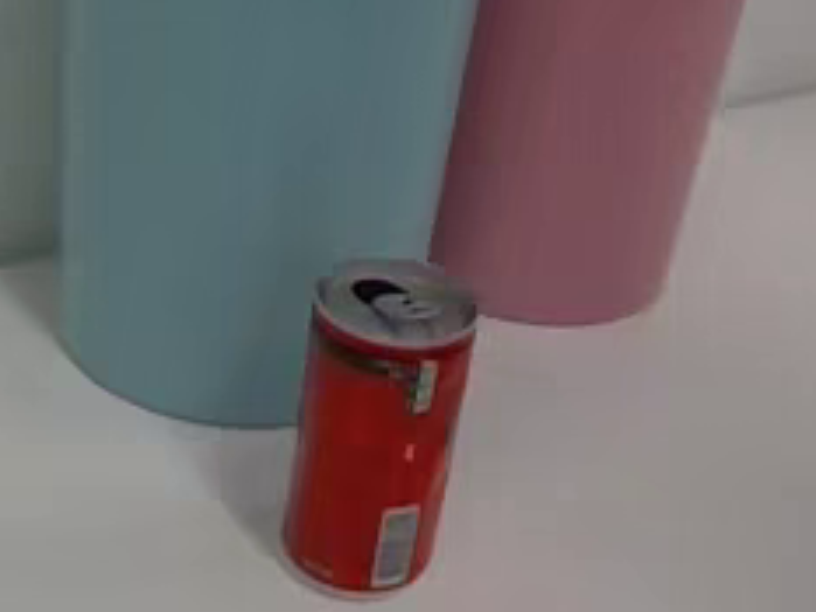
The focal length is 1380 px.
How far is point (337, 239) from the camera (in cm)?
48.8
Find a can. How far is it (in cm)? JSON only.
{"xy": [379, 421], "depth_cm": 40.6}
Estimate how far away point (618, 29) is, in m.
0.557
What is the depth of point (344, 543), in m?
0.424
